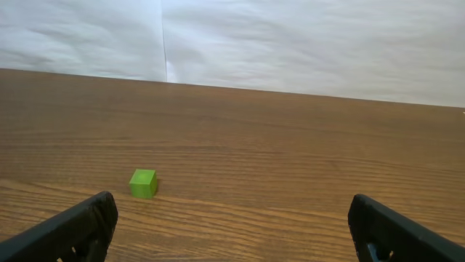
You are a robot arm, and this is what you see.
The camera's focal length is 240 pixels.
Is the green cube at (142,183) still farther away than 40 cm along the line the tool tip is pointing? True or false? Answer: false
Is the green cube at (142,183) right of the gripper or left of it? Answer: left
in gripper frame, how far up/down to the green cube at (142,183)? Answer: down: 12.6 cm
